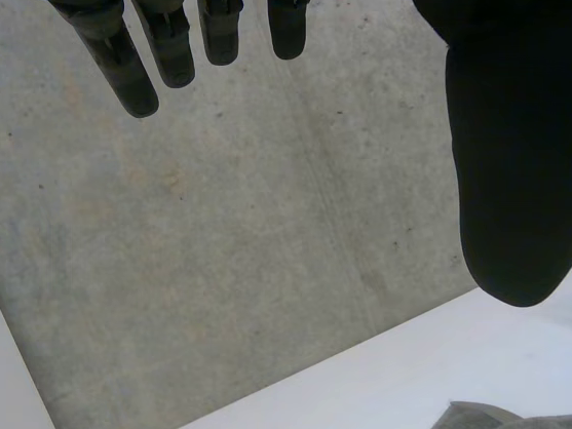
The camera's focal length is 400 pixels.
Operator: What's the z-distance of the spot at x=404, y=283 from the camera?
Robot: 78.3 cm
Operator: I want to know how far the spot at x=499, y=318 is from the camera.
Robot: 65.9 cm
Operator: How far do you reckon the spot at x=533, y=387 is from the spot at x=139, y=143?
Robot: 67.2 cm
Operator: closer to camera: the spot at x=533, y=387 or the spot at x=296, y=199?
Robot: the spot at x=533, y=387
Operator: How far does the spot at x=139, y=143 lie from the point of view of this shot?
Robot: 68.5 cm
Operator: Straight-line distance, the spot at x=296, y=199 to the spot at x=499, y=318?
Robot: 40.3 cm
Operator: What distance is the spot at x=311, y=257 from the camera at?
Robot: 74.7 cm
